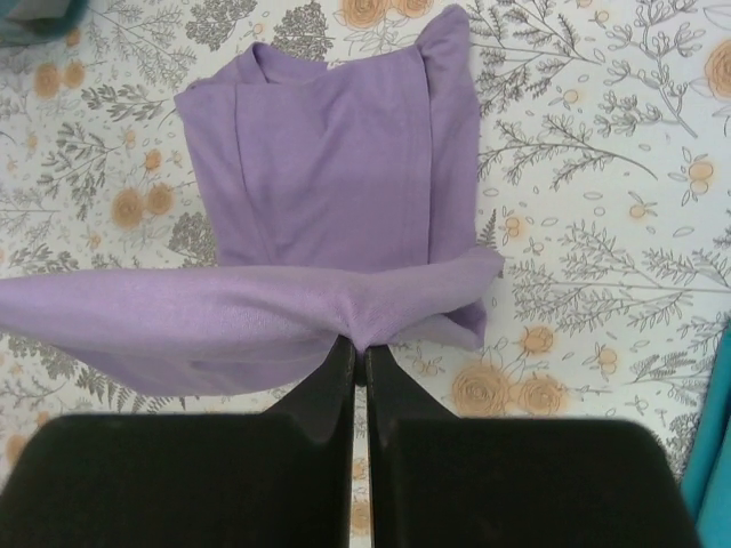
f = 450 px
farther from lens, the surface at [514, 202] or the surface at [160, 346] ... surface at [514, 202]
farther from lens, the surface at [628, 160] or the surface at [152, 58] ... surface at [152, 58]
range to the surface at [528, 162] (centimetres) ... 31.2
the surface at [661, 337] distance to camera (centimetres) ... 28.6
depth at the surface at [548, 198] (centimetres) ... 30.8
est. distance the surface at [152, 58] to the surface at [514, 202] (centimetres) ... 36.2
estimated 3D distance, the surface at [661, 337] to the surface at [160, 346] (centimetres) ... 29.3
